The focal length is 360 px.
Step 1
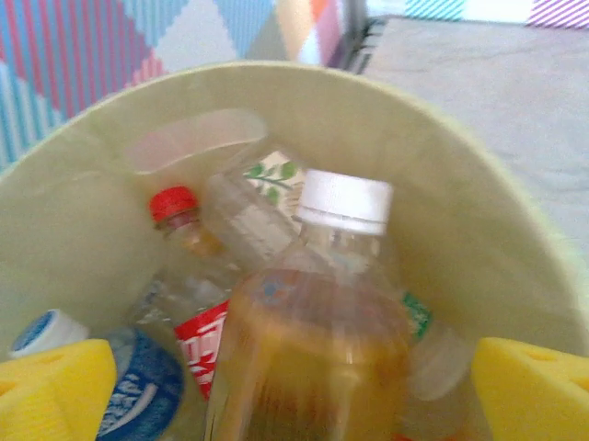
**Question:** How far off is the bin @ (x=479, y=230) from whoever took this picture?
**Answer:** 13.4 cm

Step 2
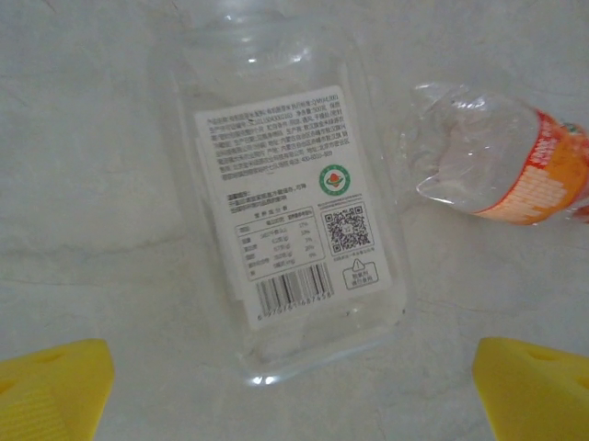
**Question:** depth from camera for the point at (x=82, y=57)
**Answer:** 17.1 cm

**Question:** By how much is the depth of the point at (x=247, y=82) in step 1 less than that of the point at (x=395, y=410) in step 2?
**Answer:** 2.7 cm

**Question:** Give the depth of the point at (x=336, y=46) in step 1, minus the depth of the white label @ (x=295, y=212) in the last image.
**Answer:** 47.1 cm

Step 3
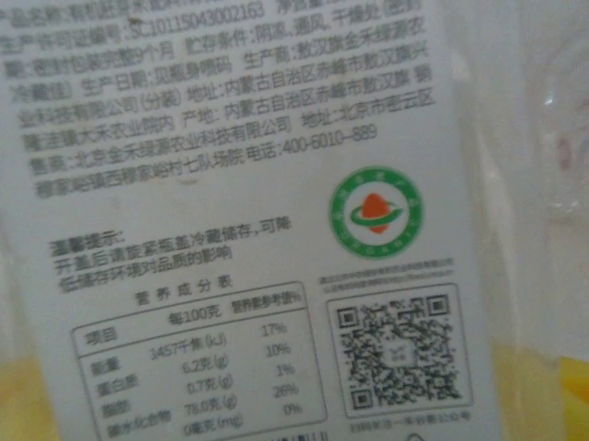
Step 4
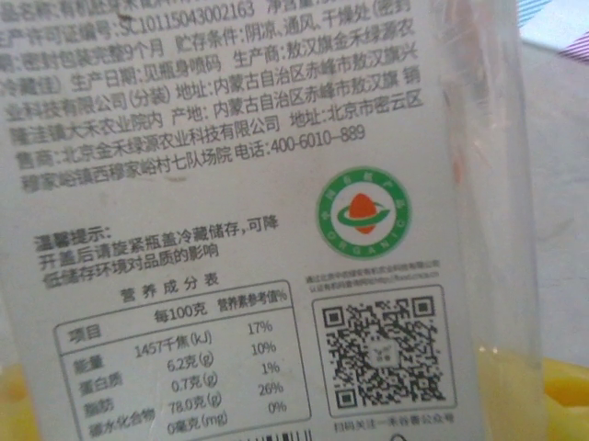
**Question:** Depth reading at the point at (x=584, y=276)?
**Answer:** 41.4 cm

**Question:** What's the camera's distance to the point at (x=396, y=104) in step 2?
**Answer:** 20.6 cm

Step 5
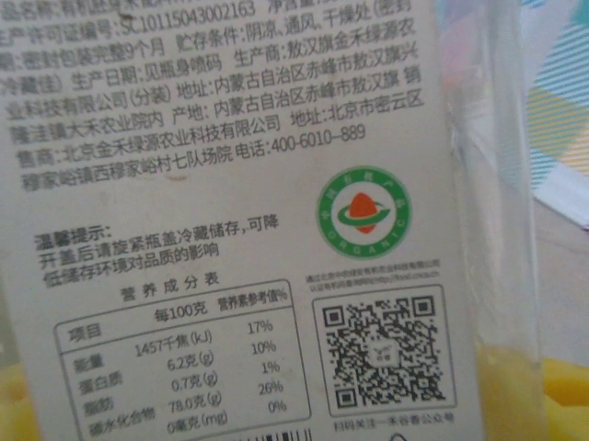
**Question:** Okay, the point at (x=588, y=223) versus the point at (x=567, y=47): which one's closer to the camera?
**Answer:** the point at (x=567, y=47)

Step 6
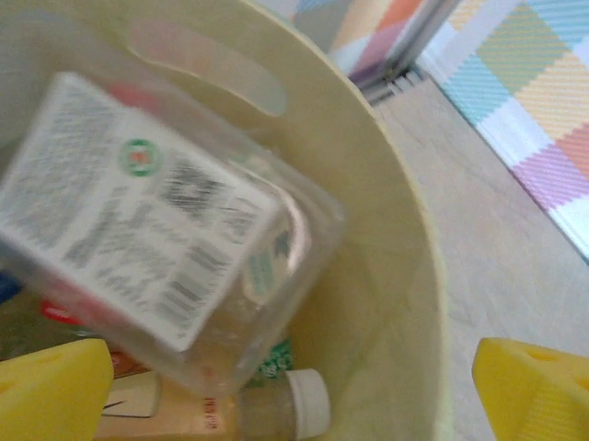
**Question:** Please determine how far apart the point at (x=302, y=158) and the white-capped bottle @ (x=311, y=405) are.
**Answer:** 12.0 cm

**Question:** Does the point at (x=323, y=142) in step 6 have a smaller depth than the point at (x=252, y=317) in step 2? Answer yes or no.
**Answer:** no

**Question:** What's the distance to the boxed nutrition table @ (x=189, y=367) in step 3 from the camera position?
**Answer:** 5.0 cm

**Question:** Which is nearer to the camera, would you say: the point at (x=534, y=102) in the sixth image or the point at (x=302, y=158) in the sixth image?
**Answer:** the point at (x=302, y=158) in the sixth image

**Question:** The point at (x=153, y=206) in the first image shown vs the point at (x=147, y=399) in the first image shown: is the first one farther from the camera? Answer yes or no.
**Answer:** yes

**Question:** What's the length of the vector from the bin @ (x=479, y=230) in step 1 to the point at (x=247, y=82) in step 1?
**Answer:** 12.6 cm

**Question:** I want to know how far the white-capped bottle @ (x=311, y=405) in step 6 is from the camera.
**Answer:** 15.6 cm

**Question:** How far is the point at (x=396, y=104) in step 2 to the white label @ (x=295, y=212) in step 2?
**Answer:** 10.8 cm

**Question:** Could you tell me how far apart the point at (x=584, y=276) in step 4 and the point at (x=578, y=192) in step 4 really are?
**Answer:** 10.6 cm

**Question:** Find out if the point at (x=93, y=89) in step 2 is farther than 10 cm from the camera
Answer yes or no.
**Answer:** yes

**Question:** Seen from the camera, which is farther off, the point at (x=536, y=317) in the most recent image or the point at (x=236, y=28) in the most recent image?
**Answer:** the point at (x=536, y=317) in the most recent image

